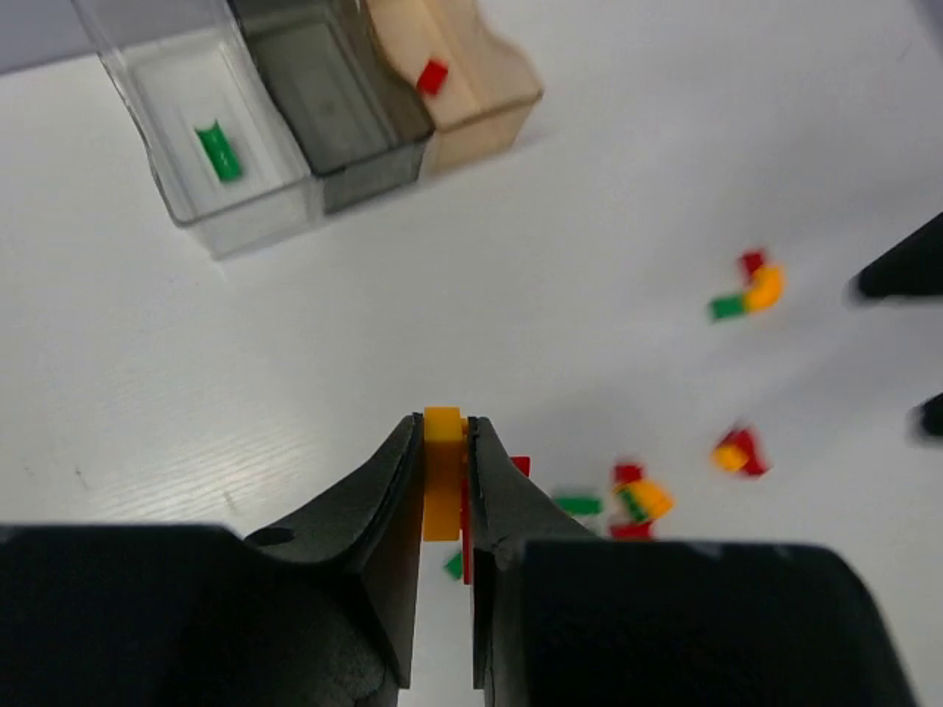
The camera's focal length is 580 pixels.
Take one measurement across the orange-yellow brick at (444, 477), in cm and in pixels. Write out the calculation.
Physical size ≈ 3.6 cm
Edge pixels: (444, 407), (444, 539)
Size in pixels = 539 - 407 = 132 px
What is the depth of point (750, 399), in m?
0.434
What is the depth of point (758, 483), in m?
0.422
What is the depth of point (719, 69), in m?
0.490
